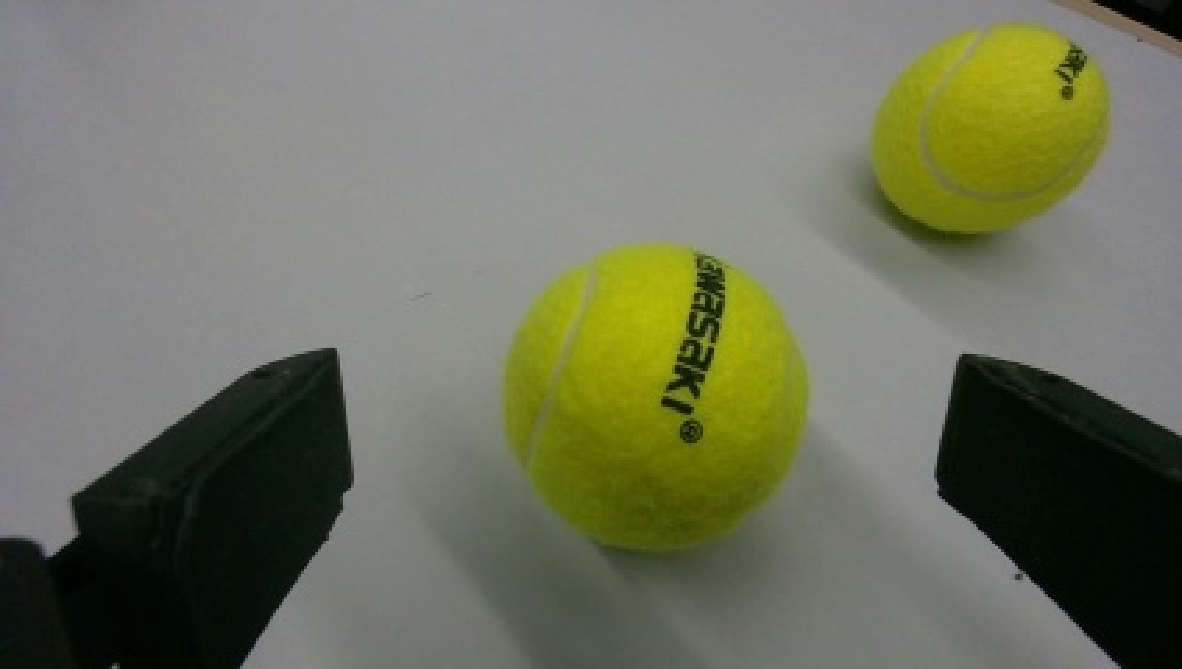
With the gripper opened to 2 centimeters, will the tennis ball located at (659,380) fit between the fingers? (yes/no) no
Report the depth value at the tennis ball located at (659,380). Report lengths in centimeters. I'd estimate 10.4 centimeters.
